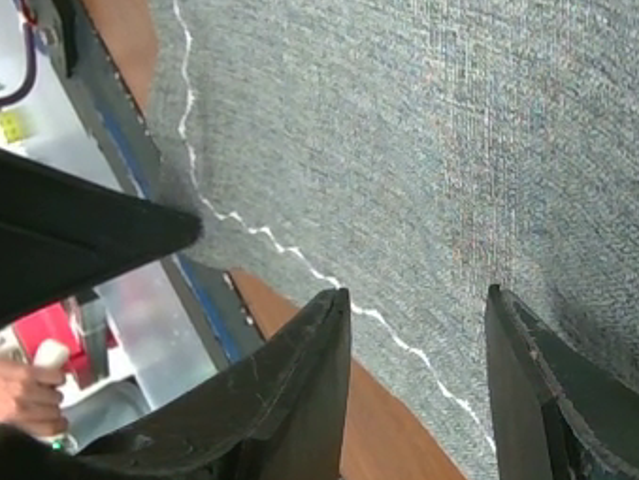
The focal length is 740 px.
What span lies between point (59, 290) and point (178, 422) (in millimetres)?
203

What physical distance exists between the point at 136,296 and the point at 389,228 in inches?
19.18

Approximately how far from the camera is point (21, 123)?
0.87 m

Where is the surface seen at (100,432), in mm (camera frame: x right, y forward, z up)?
(-303, 1102, -270)

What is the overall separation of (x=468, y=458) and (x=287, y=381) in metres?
0.12

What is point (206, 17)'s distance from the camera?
0.26 meters

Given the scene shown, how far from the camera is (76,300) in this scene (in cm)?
91.1

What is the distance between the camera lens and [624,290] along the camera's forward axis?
124mm

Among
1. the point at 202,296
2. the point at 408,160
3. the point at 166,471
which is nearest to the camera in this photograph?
the point at 166,471

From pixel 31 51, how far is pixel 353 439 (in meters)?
0.39

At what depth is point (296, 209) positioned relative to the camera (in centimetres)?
25.0

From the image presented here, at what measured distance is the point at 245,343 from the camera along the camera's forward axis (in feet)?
1.34

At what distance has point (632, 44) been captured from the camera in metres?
0.10

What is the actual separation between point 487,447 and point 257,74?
133mm

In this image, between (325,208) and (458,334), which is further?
(325,208)

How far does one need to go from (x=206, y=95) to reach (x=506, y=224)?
0.16 meters

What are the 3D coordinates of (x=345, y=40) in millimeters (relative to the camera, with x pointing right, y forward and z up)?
(7, 185, 50)

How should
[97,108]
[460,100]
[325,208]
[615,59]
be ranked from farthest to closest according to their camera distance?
1. [97,108]
2. [325,208]
3. [460,100]
4. [615,59]

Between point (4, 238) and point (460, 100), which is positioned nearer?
point (460, 100)

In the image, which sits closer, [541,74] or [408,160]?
[541,74]

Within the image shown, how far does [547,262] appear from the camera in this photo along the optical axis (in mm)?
145

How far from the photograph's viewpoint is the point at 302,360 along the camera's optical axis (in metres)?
0.10

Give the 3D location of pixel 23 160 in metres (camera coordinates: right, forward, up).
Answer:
(-0.099, 0.266, 0.027)
